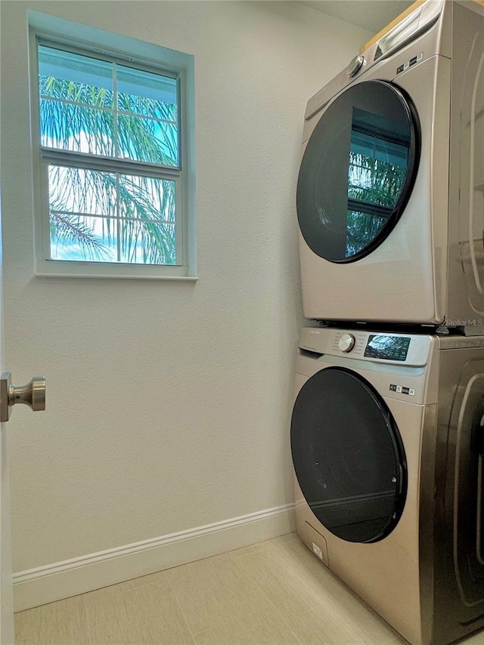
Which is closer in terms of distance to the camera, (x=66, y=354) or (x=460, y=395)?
(x=460, y=395)

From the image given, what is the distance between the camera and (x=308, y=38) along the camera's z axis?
5.70 ft

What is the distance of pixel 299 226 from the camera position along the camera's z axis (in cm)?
162

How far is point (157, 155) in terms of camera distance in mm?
1626

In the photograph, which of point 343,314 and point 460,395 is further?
point 343,314

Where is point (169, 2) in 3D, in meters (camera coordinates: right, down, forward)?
(-0.28, -1.26, 1.49)

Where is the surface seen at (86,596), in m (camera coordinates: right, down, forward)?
(-0.58, 1.02, 1.40)

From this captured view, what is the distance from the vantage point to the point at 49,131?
145cm

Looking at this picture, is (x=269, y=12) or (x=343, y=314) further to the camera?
(x=269, y=12)

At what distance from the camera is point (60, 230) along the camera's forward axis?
4.82ft

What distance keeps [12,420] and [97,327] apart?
0.42 m

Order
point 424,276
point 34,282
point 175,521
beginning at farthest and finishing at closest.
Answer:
point 175,521 > point 34,282 > point 424,276

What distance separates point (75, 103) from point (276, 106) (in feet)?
2.76

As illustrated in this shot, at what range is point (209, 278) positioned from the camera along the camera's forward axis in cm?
159

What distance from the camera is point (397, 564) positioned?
3.73 ft

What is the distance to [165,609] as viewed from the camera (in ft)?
4.42

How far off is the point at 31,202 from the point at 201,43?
946mm

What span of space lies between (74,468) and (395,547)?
1.12 meters

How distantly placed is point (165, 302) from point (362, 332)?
76cm

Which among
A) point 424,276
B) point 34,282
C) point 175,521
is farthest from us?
point 175,521

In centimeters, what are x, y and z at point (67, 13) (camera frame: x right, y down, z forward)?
(-62, -110, 135)

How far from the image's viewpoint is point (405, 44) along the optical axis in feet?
3.75

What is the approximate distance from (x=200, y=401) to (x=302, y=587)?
81 centimetres
